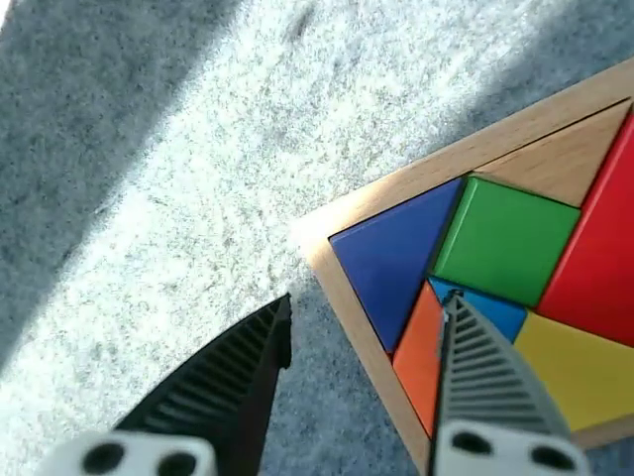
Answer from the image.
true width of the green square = 1.4 inches
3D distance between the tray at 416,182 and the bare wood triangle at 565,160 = 1.8 inches
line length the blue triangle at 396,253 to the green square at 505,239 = 1.4 inches
